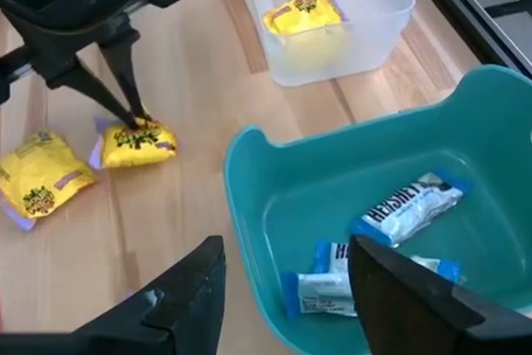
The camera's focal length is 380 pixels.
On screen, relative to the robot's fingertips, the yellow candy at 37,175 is higher.
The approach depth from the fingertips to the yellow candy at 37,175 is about 19.2 cm.
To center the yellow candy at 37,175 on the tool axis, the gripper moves 19.0 cm left and 3.8 cm down.
